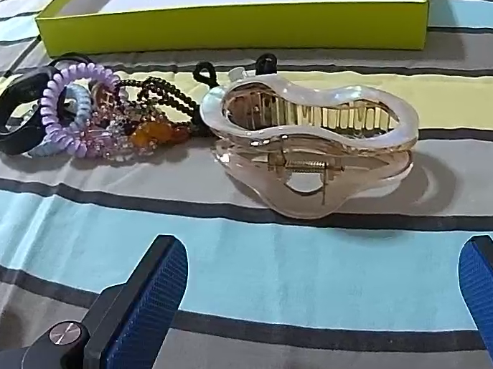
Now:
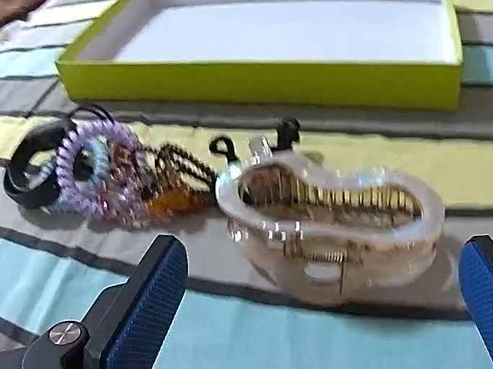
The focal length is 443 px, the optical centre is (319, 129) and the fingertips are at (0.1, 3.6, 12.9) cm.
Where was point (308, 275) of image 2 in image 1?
[291, 187]
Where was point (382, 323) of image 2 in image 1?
[364, 233]
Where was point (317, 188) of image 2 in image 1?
[296, 105]
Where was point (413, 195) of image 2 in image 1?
[389, 108]
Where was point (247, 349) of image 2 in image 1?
[232, 265]
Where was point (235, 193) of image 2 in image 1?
[218, 111]
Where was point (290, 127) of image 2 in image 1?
[268, 60]
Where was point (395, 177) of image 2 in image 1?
[370, 92]
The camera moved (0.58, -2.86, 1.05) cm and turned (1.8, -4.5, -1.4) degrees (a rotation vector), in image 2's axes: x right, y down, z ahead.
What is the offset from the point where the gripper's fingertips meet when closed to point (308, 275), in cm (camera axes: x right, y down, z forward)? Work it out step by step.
Same point in image 1: (291, 187)
Lens distortion: too large to triangulate
Depth by eye: about 16.8 cm
Right of the camera: about -0.4 cm
Down from the camera: about 5.8 cm
From the fingertips = (right, down, depth) - fingertips = (-0.4, 5.8, 16.8) - (0.1, 3.6, 12.9) = (-0.5, 2.2, 3.9) cm
Would closing now pinch that exact spot? no
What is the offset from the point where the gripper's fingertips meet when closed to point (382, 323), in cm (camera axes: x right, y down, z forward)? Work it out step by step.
Same point in image 1: (364, 233)
Lens distortion: too large to triangulate
Depth by eye: about 16.1 cm
Right of the camera: about 2.5 cm
Down from the camera: about 7.6 cm
From the fingertips = (right, down, depth) - fingertips = (2.5, 7.6, 16.1) - (0.1, 3.6, 12.9) = (2.4, 4.0, 3.2) cm
Would closing now pinch that exact spot? no
